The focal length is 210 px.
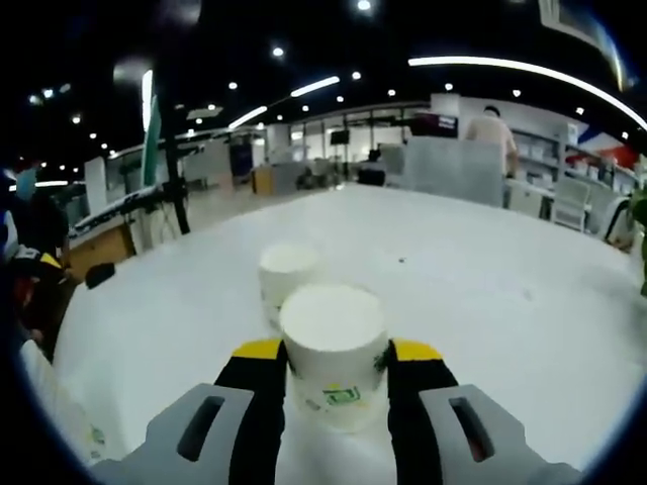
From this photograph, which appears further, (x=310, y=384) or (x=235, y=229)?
(x=235, y=229)

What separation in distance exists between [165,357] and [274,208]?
567mm

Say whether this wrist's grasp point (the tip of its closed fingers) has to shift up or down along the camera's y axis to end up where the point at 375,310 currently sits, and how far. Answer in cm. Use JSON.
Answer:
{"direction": "up", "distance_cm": 2.4}

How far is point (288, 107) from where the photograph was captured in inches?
189.85

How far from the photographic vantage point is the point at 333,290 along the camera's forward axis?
0.370 ft

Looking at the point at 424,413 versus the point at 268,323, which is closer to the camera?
the point at 424,413

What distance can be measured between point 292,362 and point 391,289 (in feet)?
0.605

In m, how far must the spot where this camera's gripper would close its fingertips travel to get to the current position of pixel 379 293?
0.126

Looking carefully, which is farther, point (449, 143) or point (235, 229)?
point (449, 143)

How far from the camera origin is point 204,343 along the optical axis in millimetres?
172

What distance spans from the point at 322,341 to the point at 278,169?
5.317 metres

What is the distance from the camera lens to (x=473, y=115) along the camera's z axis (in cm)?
319.8

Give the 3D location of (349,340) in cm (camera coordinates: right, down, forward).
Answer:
(0.6, 4.0, 8.4)

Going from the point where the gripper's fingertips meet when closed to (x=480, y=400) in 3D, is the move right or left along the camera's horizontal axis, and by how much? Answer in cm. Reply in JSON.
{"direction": "right", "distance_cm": 3.9}

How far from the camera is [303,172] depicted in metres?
5.236

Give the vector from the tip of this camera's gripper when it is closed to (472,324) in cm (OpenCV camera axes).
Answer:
(13.3, 2.7, 5.0)

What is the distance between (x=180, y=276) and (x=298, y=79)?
15.814ft

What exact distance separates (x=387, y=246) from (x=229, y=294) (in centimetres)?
26.3

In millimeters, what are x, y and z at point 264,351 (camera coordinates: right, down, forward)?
(-33, 50, 89)

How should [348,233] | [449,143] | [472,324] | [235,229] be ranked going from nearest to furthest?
[472,324] → [348,233] → [235,229] → [449,143]

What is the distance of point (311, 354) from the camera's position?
8.0cm

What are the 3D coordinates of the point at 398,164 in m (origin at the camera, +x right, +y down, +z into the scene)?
(0.580, -0.732, 1.758)

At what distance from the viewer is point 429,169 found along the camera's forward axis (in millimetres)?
806

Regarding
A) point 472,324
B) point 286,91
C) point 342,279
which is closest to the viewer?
point 472,324

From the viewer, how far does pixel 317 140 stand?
5.191 m

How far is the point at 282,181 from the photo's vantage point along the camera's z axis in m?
5.014

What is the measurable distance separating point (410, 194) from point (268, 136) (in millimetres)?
5481
